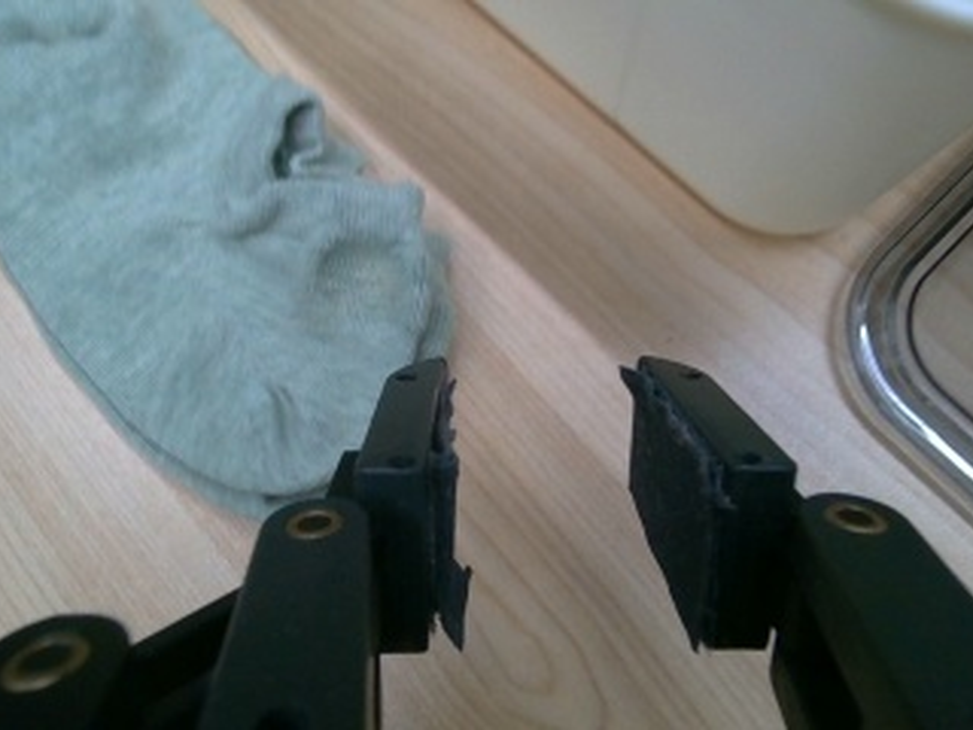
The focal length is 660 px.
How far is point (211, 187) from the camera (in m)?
0.158
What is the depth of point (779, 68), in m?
0.109
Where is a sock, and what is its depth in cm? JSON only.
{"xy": [223, 269], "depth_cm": 15.2}
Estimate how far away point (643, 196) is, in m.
0.163
